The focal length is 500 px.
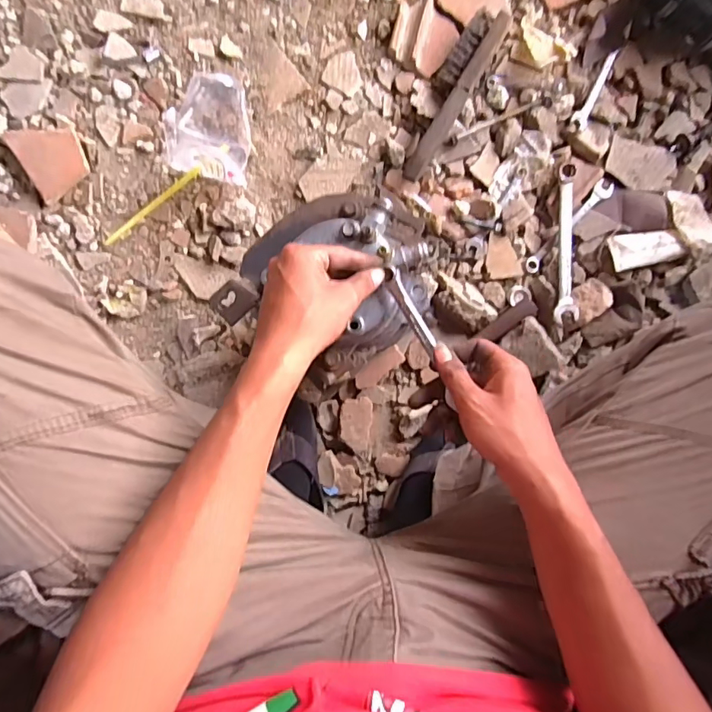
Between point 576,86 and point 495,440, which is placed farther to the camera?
point 576,86

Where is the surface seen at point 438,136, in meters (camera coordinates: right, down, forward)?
(0.103, -0.276, 0.606)

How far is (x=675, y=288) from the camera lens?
650mm

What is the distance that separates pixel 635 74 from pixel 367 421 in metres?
0.57

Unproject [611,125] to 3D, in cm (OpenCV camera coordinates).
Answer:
(33.4, -30.3, 62.8)

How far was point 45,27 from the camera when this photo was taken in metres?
0.59

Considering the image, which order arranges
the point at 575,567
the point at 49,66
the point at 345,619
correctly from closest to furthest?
the point at 575,567 → the point at 345,619 → the point at 49,66

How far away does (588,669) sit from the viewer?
0.35 m

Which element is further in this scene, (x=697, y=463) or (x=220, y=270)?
(x=220, y=270)

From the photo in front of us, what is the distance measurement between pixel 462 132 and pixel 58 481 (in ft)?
1.89

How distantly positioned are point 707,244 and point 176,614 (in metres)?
0.71

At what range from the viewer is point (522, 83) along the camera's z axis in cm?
62.3

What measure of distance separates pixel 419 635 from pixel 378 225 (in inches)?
13.08

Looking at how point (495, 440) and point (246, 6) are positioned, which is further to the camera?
point (246, 6)

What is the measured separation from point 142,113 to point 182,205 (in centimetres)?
12.1

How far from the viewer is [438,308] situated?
0.64 m

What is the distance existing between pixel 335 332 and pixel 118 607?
21.7cm

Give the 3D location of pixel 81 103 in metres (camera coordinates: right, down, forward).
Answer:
(-0.337, -0.312, 0.598)

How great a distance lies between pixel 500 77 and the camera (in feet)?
2.05

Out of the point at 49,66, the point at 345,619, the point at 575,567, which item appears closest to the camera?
the point at 575,567

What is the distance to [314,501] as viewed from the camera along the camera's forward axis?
61.4 cm

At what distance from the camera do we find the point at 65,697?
0.895 feet

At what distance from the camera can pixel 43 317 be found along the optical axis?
33.5 cm
